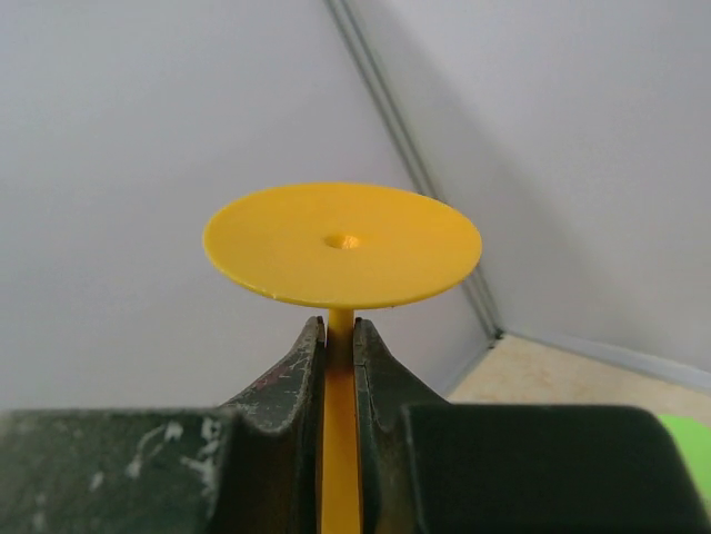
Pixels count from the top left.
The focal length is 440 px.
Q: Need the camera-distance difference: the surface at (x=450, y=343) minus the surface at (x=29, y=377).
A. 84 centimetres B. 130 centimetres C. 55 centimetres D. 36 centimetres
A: D
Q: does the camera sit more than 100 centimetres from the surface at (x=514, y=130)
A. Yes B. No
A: B
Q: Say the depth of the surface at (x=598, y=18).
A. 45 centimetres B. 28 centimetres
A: A
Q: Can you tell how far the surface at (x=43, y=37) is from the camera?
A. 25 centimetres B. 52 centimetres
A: B
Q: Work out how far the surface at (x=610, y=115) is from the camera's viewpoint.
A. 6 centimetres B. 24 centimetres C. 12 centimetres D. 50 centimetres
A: D
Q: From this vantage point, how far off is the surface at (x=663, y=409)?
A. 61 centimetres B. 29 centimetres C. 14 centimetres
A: A
